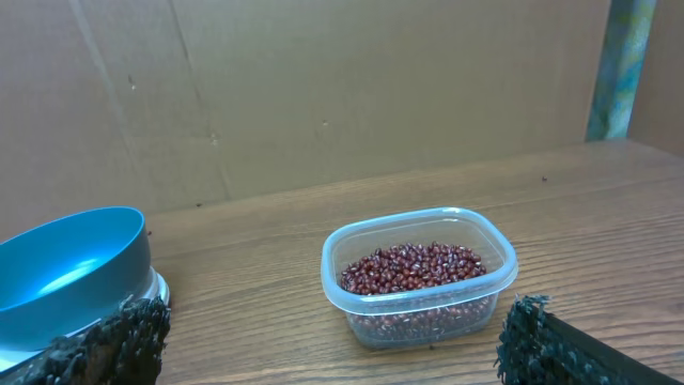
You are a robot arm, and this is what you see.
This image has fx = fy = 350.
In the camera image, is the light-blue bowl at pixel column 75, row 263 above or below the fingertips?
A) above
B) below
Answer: A) above
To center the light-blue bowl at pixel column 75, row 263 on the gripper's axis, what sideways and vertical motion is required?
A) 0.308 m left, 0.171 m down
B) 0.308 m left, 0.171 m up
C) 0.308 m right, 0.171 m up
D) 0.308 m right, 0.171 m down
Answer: A) 0.308 m left, 0.171 m down
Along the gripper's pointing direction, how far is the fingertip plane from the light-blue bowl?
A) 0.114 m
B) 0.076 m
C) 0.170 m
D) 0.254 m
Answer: D) 0.254 m
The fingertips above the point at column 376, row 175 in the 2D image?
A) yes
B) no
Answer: B) no
